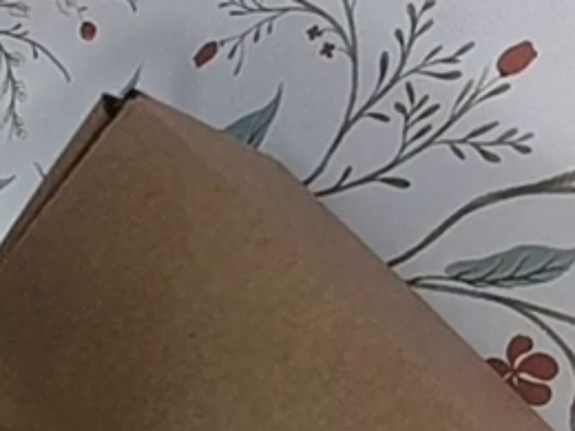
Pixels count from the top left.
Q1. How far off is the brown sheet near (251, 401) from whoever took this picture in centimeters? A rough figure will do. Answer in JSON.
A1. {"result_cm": 10}

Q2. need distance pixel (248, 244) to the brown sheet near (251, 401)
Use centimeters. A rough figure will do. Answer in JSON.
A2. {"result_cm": 2}

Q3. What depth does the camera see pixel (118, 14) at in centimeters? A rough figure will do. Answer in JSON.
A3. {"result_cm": 22}

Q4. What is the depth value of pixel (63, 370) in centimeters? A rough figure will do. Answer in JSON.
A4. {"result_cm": 11}

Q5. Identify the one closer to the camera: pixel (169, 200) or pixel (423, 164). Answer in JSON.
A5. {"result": "pixel (169, 200)"}

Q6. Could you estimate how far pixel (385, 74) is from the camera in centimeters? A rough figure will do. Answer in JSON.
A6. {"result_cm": 17}

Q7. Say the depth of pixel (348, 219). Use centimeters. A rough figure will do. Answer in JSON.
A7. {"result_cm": 17}

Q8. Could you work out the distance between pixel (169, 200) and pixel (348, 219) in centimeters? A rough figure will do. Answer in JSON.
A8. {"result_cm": 7}

